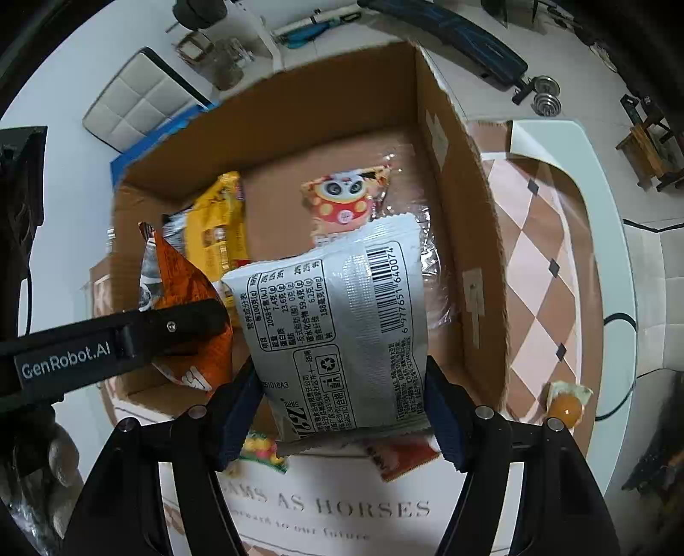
Find the distance between the surface at (285, 362) and the camera. Reply in plain English.
I'd say 9.6 cm.
In this picture, how far from the camera is the surface at (499, 307)? Reply in plain English.
11.7 cm or so.
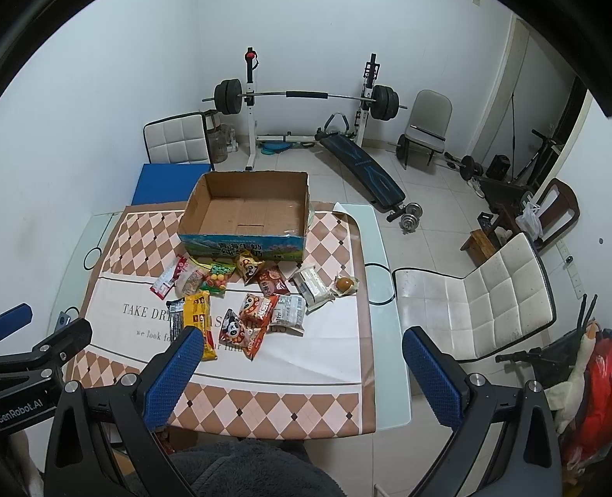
Find the distance between the surface at (233, 144) and the camera. Reply in plain English.
I'd say 217.3 cm.
In this picture, how far from the camera is the surface at (119, 136)? Reply in plain English.
80.5 cm or so.
